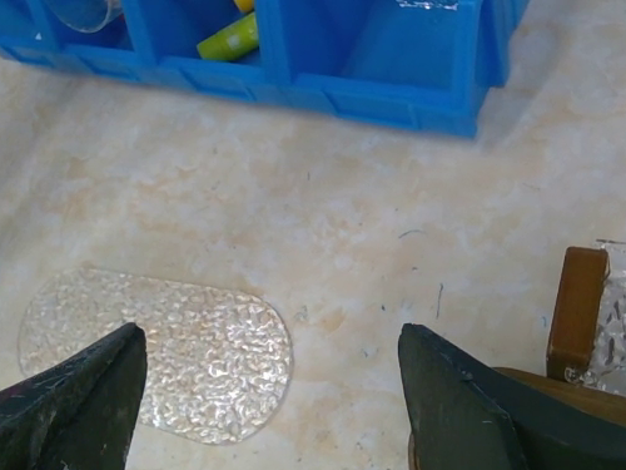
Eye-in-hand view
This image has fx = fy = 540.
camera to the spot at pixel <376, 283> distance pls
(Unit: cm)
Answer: 39.2 cm
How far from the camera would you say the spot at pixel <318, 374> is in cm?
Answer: 38.0 cm
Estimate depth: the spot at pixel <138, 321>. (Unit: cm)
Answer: 46.0 cm
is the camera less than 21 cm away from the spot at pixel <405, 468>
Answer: no
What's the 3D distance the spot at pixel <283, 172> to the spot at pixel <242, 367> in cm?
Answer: 16.7 cm
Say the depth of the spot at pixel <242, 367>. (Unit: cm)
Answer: 40.4 cm
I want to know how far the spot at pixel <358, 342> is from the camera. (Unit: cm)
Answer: 37.9 cm
